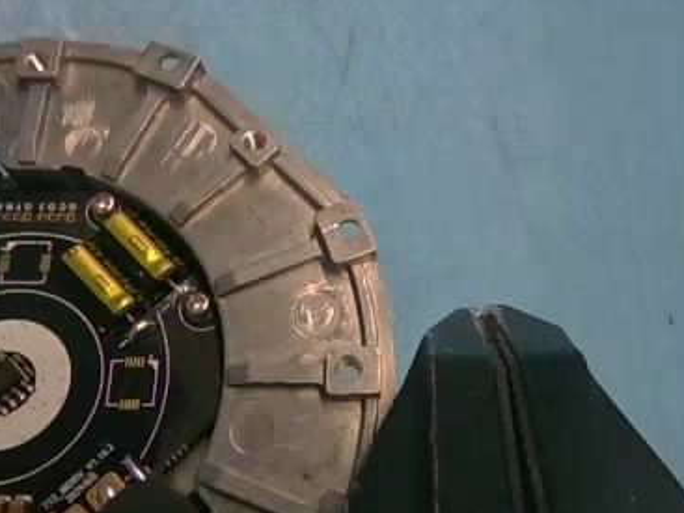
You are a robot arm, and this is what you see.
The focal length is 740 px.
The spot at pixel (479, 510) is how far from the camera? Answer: Approximately 63 millimetres
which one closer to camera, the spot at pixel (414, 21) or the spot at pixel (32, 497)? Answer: The spot at pixel (32, 497)
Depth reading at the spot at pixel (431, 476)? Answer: Approximately 66 millimetres
